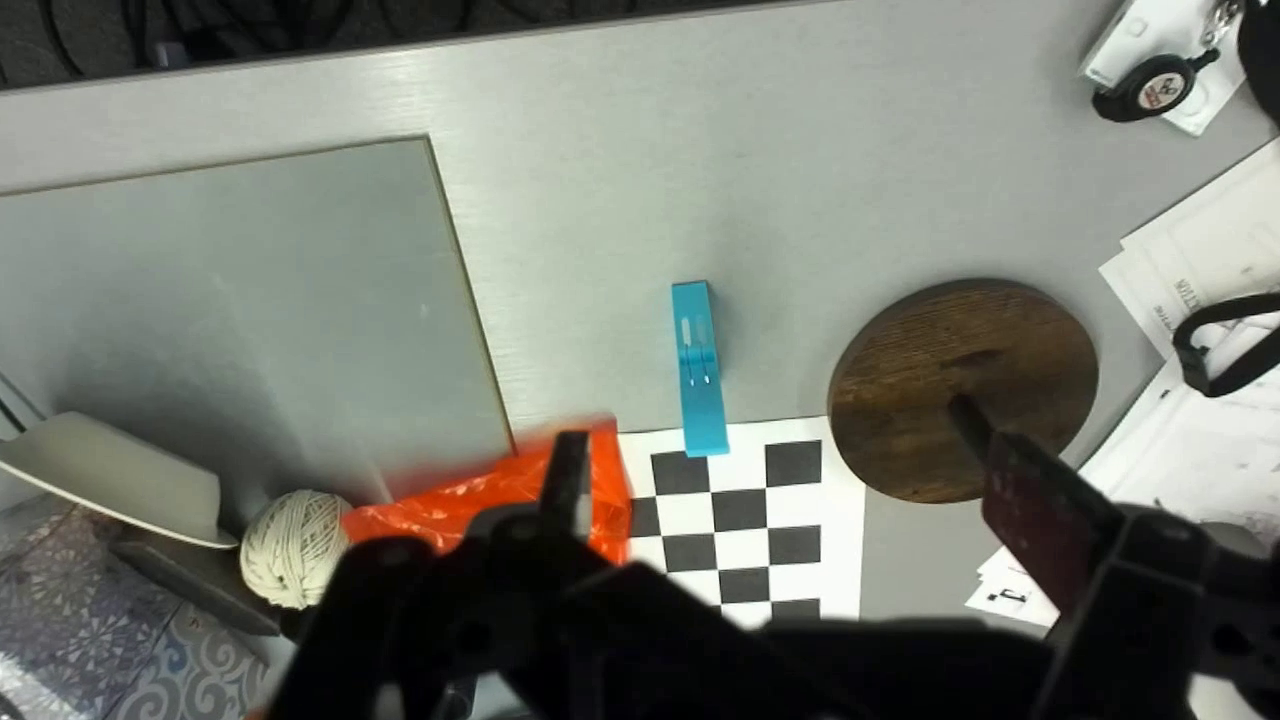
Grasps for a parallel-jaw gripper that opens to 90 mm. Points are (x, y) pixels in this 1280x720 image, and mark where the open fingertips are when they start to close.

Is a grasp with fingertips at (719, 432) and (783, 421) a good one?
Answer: No

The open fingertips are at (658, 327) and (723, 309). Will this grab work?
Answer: No

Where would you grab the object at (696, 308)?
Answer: [[668, 411], [738, 399]]

